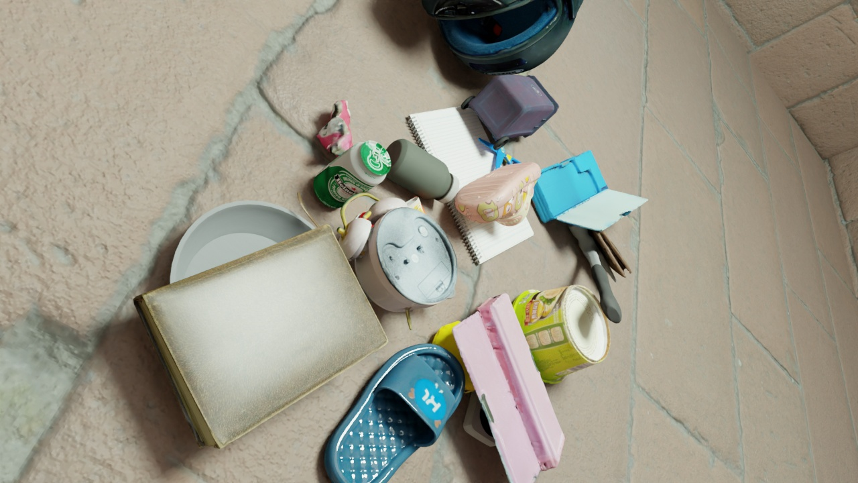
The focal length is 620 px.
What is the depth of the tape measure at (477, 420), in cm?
80.9
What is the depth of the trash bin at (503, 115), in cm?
103.6
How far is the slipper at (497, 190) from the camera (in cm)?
93.3
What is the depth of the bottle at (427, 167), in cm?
85.4
